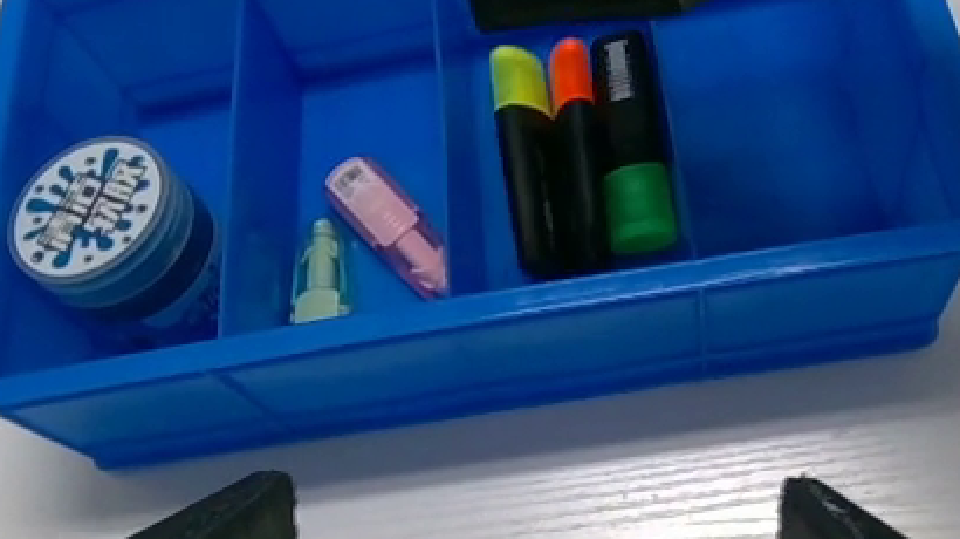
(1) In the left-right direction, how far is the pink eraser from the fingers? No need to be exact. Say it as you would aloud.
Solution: Left eight centimetres
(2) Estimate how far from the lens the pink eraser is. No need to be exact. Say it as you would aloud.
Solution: Thirty-eight centimetres
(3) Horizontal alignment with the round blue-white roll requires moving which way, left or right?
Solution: Left
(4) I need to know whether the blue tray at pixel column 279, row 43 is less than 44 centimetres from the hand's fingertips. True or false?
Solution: True
